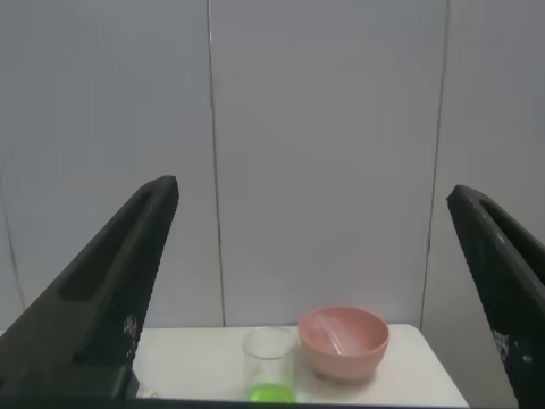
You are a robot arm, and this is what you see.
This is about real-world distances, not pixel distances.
Measured point to point, the spot at <106, 195> and the spot at <149, 26> are 304 millimeters apart.
Seen from the camera, the spot at <242, 96> lies at a depth of 638 millimeters.
Relative to the camera, the spot at <324, 260> sits at a depth of 710 millimeters.
The distance from the camera to the spot at <149, 26> comes out to 613 millimeters.
From the spot at <279, 234> to the spot at <24, 98> it is 506 millimeters.
The spot at <388, 153> lies at roughly 658 millimeters from the camera.
